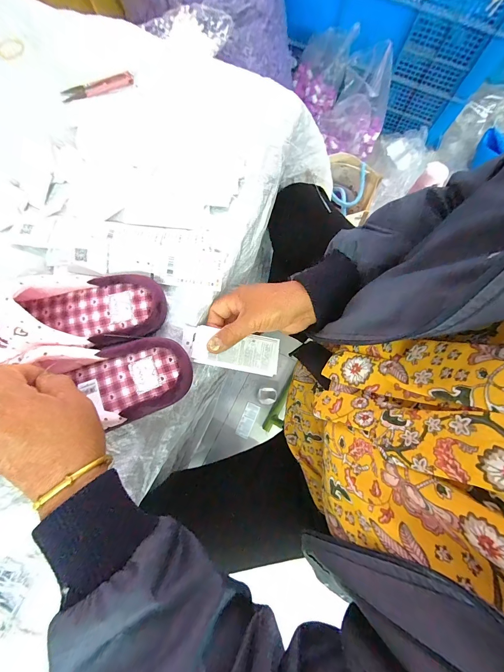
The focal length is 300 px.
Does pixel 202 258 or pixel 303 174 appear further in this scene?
pixel 303 174

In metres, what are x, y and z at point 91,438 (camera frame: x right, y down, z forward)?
(-0.132, 0.085, 0.248)

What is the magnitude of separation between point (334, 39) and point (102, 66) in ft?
2.553

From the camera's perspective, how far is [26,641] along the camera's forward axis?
0.275 meters

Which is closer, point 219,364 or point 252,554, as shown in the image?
point 219,364

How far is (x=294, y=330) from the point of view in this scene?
1.180 feet

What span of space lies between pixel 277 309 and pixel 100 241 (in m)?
0.232

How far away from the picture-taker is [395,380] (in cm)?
20.6

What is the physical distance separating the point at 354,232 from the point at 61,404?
12.66 inches

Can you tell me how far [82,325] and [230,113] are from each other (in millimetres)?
353

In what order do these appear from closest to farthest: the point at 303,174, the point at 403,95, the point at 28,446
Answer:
the point at 28,446
the point at 303,174
the point at 403,95

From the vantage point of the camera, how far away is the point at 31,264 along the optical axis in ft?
1.210

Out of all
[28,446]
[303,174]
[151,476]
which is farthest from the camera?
[303,174]

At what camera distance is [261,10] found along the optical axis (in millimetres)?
716

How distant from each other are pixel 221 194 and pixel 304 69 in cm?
88.4

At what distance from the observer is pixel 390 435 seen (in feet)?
0.625

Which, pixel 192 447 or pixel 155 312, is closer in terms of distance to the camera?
pixel 155 312

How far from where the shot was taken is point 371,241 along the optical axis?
0.306 metres

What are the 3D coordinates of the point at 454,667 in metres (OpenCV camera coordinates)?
(0.084, 0.137, 0.124)

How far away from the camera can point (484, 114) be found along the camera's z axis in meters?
1.018

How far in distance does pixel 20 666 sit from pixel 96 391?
0.256 meters

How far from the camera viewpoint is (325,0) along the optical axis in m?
0.814

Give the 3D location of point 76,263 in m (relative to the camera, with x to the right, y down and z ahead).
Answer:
(-0.212, -0.088, 0.363)
